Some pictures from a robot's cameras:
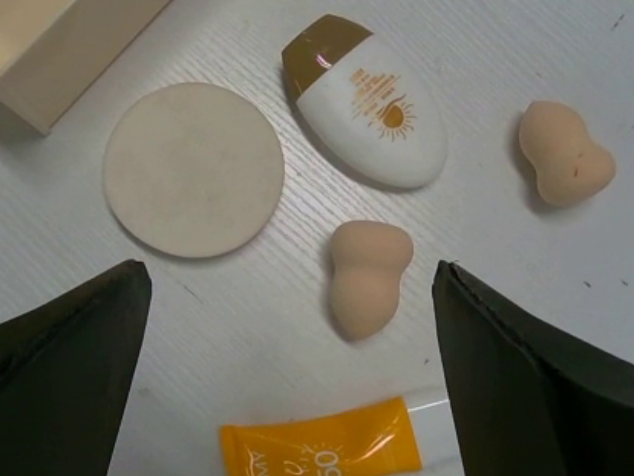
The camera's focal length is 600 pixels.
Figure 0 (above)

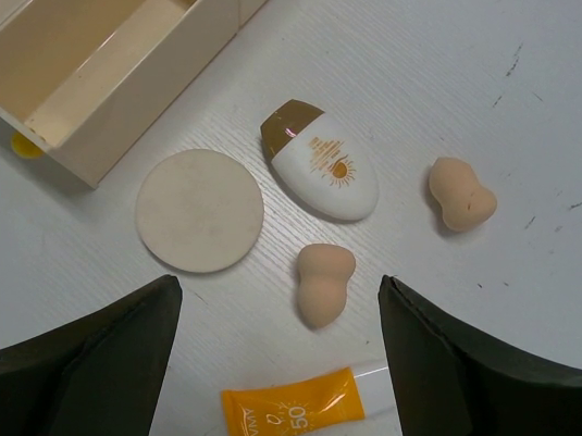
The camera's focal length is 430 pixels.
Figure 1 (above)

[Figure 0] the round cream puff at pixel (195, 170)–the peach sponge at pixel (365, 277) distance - 98 mm.
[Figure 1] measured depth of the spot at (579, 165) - 351 mm.
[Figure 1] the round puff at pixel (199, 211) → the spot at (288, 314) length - 96 mm.
